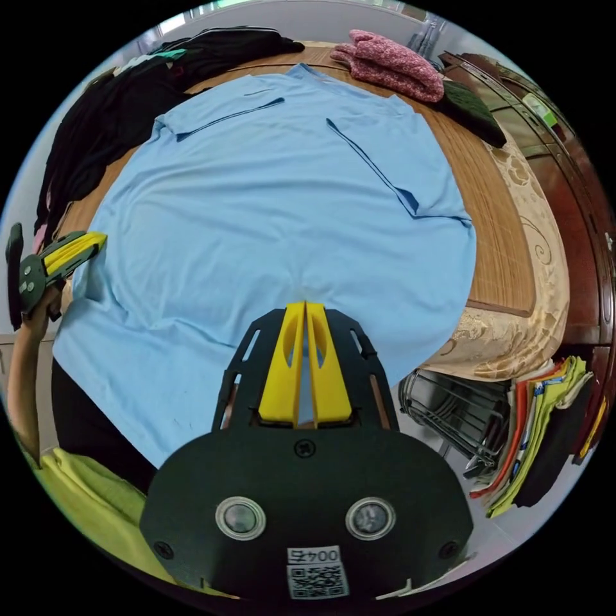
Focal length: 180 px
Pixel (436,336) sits 0.189 m from the camera.
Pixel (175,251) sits 0.176 m from the camera.
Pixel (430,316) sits 0.187 m from the camera.
